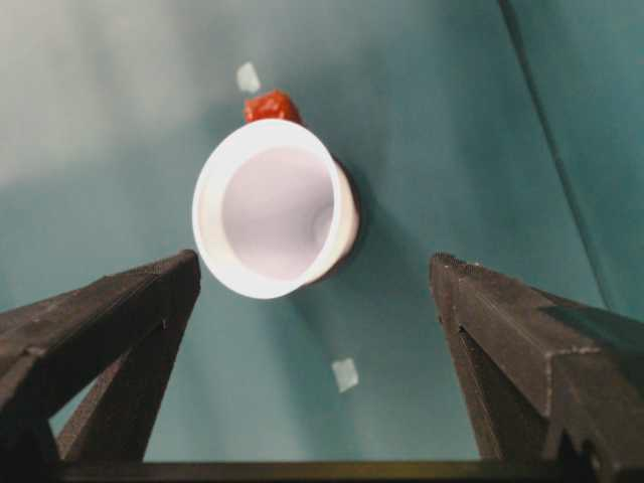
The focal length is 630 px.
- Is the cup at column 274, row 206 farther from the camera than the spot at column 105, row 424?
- Yes.
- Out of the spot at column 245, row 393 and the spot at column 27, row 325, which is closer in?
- In the comparison between the spot at column 245, row 393 and the spot at column 27, row 325, the closer to the camera is the spot at column 27, row 325.
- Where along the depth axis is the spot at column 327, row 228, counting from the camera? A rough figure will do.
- In camera coordinates, the spot at column 327, row 228 has a depth of 359 millimeters.
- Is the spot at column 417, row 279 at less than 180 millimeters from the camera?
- No.
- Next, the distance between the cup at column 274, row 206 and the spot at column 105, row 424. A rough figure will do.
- The Euclidean distance from the cup at column 274, row 206 to the spot at column 105, row 424 measures 246 millimeters.
